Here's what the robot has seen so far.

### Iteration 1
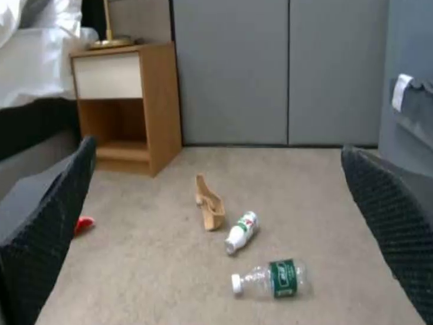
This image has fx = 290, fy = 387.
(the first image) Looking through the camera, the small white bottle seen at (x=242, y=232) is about 78.5 cm away.

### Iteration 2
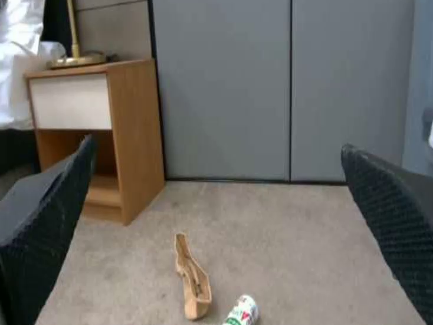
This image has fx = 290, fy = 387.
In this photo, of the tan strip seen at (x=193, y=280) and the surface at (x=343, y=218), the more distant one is the surface at (x=343, y=218).
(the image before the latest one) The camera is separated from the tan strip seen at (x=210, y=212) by 90.2 cm.
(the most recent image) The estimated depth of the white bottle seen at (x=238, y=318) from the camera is 57.3 cm.
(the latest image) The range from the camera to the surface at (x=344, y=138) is 114.0 cm.
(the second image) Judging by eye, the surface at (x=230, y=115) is 120.6 cm from the camera.
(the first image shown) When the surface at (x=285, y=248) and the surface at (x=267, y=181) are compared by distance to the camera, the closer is the surface at (x=285, y=248).
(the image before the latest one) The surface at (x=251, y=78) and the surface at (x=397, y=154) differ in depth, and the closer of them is the surface at (x=397, y=154).
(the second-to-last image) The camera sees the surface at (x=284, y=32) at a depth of 132.2 cm.
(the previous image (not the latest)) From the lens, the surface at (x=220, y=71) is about 142.7 cm away.
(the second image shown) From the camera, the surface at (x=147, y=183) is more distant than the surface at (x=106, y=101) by 22.6 cm.
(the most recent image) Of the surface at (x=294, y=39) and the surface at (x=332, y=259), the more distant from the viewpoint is the surface at (x=294, y=39).
